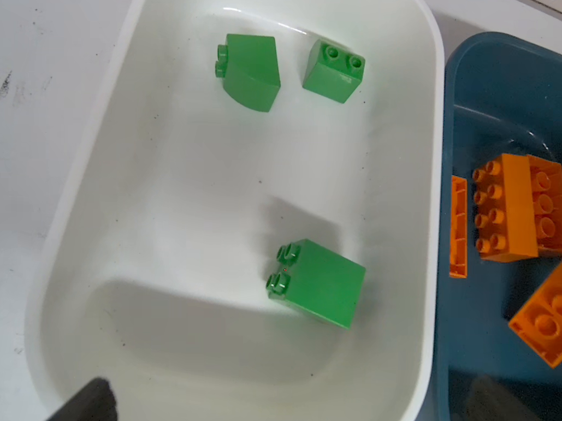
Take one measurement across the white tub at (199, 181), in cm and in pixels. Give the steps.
Real span ~ 16.2 cm
Edge pixels: (80, 150), (436, 254)
Apparent span = sqrt((436 - 80)**2 + (254 - 150)**2) = 371 px
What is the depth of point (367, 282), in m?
0.220
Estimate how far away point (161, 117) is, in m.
0.219
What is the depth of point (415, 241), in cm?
18.7
